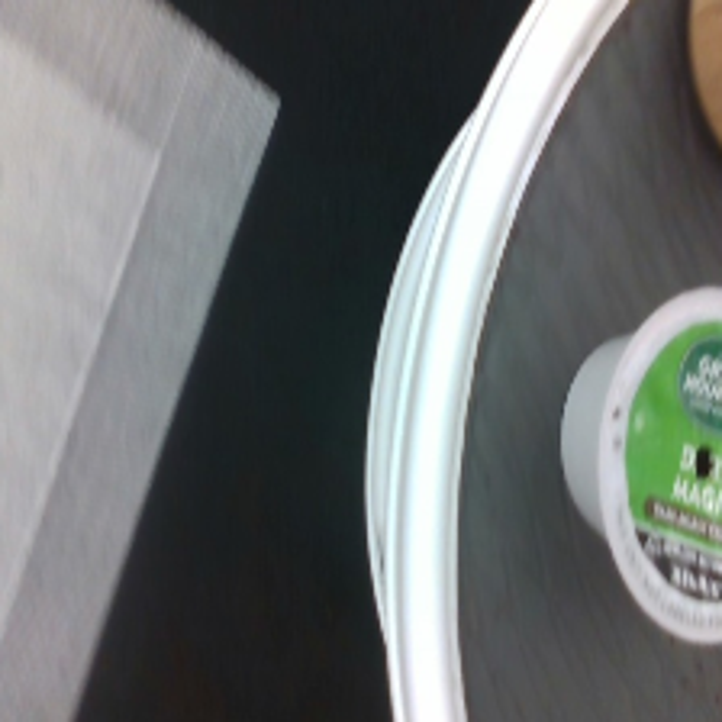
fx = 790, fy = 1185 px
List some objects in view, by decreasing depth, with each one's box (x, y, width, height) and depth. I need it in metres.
- gray cloth placemat: [0, 0, 277, 722]; 0.385 m
- gray cloth placemat: [458, 0, 264, 722]; 0.222 m
- round white-rimmed tray: [367, 0, 258, 722]; 0.214 m

